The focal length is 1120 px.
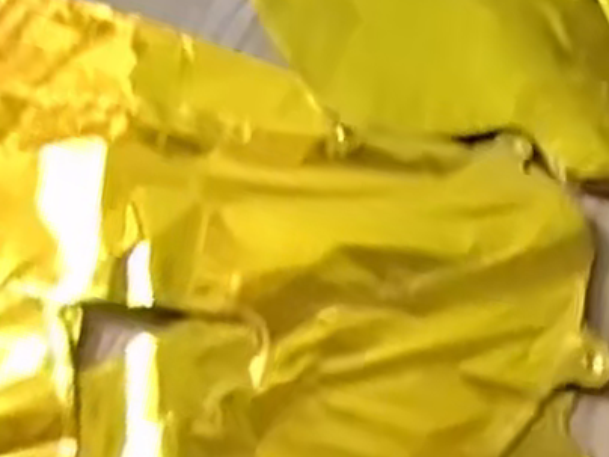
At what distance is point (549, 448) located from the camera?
38.3 centimetres

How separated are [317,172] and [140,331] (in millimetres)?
95

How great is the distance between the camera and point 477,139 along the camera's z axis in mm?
472

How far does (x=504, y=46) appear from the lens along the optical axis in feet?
1.648

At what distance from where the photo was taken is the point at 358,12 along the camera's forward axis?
1.769 ft

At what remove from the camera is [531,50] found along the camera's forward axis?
1.631 ft

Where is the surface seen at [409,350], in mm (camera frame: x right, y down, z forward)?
(39, 45, 417)

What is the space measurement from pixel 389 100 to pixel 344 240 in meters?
0.078

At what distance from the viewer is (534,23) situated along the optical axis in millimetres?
508

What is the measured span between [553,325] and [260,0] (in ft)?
0.778

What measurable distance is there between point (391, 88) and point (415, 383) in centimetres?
15.0

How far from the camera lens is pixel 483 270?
0.430m

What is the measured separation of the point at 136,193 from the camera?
0.498 m

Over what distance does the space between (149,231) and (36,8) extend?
0.207m

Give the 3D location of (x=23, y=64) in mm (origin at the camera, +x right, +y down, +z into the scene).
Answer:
(-145, -87, 620)

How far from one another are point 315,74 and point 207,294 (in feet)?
0.402

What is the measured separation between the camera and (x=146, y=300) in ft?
1.484

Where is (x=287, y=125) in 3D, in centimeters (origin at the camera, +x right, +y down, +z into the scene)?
(-0.7, -4.5, 49.5)
